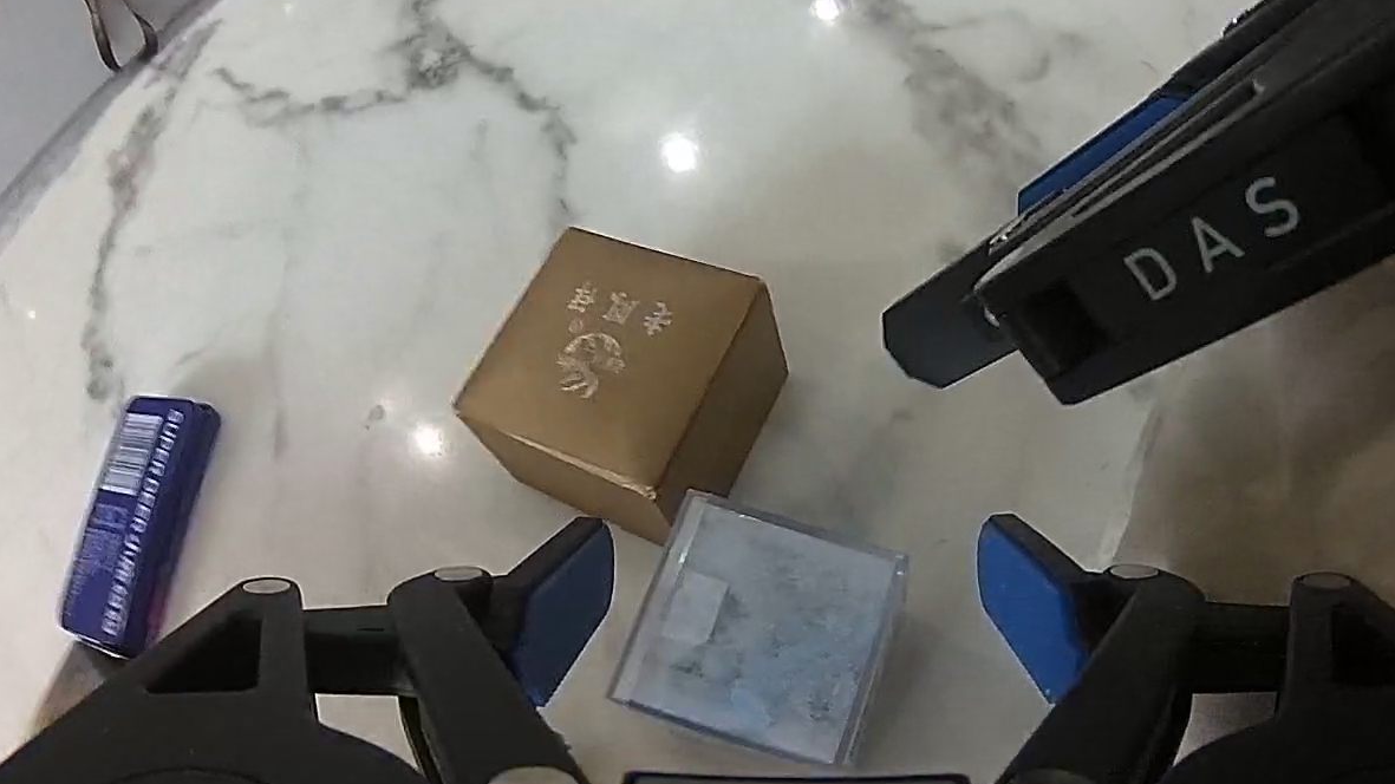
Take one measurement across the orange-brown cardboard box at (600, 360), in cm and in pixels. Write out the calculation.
Physical span ~ 6.7 cm
Edge pixels: (509, 315), (754, 437)
Apparent span = sqrt((754 - 509)**2 + (437 - 315)**2) = 274 px
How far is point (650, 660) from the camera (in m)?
0.155
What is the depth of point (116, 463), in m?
0.231
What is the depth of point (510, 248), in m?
0.276
